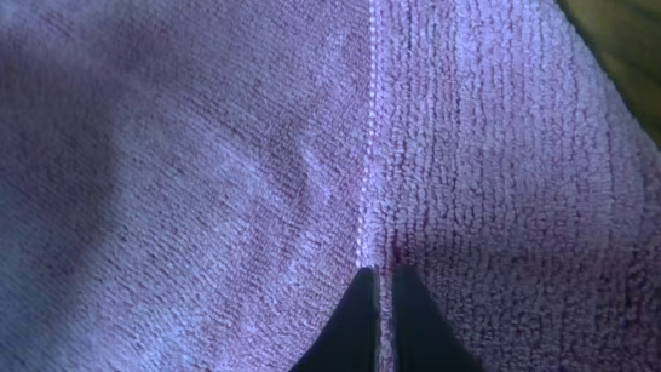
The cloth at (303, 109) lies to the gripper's left.
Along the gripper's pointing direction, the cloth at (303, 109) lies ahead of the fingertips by 49 millimetres.
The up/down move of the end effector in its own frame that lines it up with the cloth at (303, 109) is 31 millimetres up.
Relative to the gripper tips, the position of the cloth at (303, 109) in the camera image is higher.
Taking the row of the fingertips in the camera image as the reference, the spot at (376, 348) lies below it.
